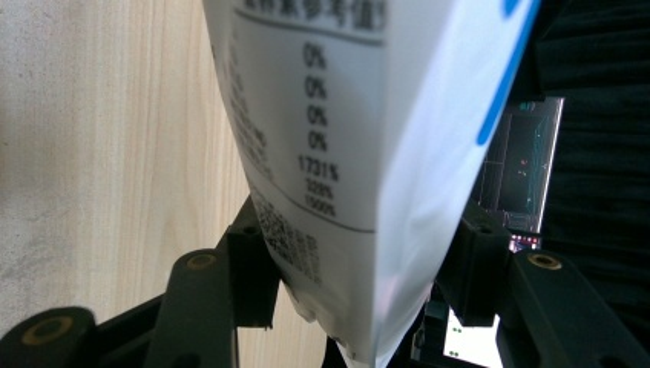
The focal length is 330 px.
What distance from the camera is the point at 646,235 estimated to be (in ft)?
4.084

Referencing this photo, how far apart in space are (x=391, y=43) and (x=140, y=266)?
0.190 m

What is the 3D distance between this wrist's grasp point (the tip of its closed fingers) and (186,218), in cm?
13.7

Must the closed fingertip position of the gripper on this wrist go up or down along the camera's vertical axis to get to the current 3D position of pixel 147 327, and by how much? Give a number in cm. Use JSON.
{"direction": "down", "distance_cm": 2.1}

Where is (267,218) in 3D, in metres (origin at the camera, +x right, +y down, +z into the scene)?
(-0.011, 0.007, 0.064)

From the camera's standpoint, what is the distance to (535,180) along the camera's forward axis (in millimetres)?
1220

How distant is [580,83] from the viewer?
1268 millimetres

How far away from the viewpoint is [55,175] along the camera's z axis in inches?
5.37

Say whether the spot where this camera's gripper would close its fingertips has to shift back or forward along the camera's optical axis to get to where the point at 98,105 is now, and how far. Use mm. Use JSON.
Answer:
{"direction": "forward", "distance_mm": 37}

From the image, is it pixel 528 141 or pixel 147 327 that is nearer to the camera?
pixel 147 327

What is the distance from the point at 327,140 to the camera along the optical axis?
0.044 m

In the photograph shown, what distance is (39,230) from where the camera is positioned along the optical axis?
0.133 m

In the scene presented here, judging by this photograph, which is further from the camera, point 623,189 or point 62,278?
point 623,189

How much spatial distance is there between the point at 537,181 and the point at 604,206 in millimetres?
324

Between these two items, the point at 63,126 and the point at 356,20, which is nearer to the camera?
the point at 356,20

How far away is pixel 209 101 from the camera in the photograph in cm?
21.6

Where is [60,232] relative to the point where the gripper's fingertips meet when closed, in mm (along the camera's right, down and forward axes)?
(-121, 14, 28)

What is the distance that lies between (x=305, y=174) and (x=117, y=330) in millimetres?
47

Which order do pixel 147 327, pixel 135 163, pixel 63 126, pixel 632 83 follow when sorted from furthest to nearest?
pixel 632 83 > pixel 135 163 > pixel 63 126 > pixel 147 327

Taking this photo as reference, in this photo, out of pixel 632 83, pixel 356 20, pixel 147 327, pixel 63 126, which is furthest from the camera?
pixel 632 83

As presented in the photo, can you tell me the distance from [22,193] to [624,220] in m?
1.706

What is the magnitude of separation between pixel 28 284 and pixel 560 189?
1605 mm

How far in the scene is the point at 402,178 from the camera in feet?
0.154

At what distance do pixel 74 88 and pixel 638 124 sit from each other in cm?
167.2

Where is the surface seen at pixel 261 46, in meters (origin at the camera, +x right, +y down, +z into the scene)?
(-0.008, -0.017, 0.040)

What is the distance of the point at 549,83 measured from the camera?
1301 millimetres

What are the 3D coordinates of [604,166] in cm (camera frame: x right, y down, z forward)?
(107.6, -6.6, 126.8)
